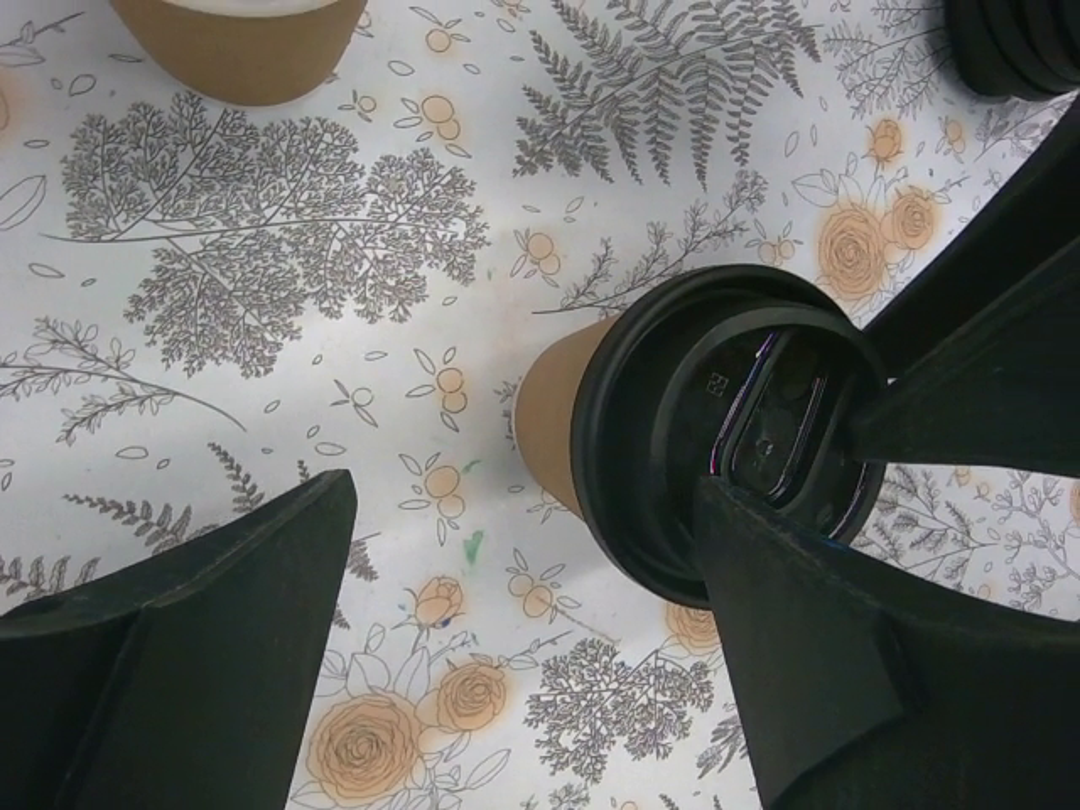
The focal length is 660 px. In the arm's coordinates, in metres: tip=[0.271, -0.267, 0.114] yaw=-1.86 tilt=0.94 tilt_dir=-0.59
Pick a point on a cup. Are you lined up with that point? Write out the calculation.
Cup: at (242, 51)
Where the gripper would land, going straight down: (424, 461)
Error right in the picture ≈ -0.060 m
Error up in the picture ≈ 0.104 m
Picture right, in the arm's axes = (cos(yaw), sin(yaw)) = (cos(-1.86), sin(-1.86)) = (-0.285, -0.958)
Picture up, in the arm's axes = (-sin(yaw), cos(yaw)) = (0.958, -0.285)
Move = error right × picture right + error up × picture up = -0.060 × (-0.285, -0.958) + 0.104 × (0.958, -0.285) = (0.117, 0.028) m
Target = tip + move = (0.271, -0.267) + (0.117, 0.028) = (0.388, -0.239) m
Distance to move = √(0.117² + 0.028²) = 0.120 m
Lined up (within 0.02 m)? 0.120 ≥ 0.02, so no
